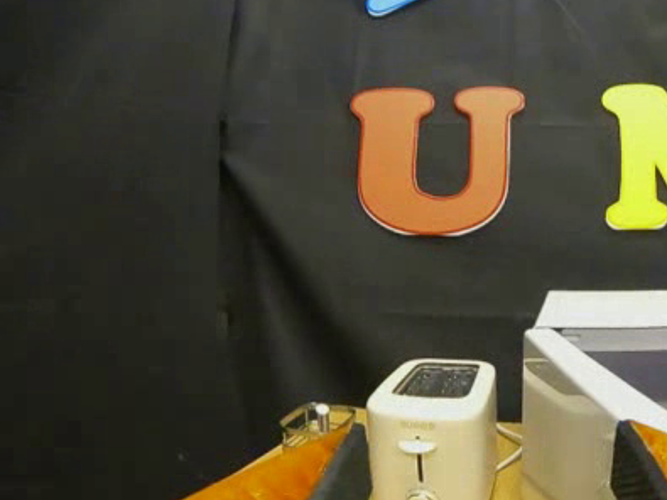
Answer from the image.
How far into the scene is the spot at (254, 419), counting from the camera in m?

0.976

Calculate the distance from the spot at (593, 190) to the spot at (254, 419). Measure in m.

0.768

If I'm looking through this camera, how far away is the spot at (627, 9) in m?

0.756

What depth does the camera see the spot at (542, 252) at in m?

0.810

How far back from the lens is the spot at (593, 190) in m?

0.787

Judging from the image, how far is the spot at (627, 9) from the spot at (211, 347) in m?

0.988

Is the spot at (389, 205) out past 0.4 m from the camera? (Y/N)

Y.

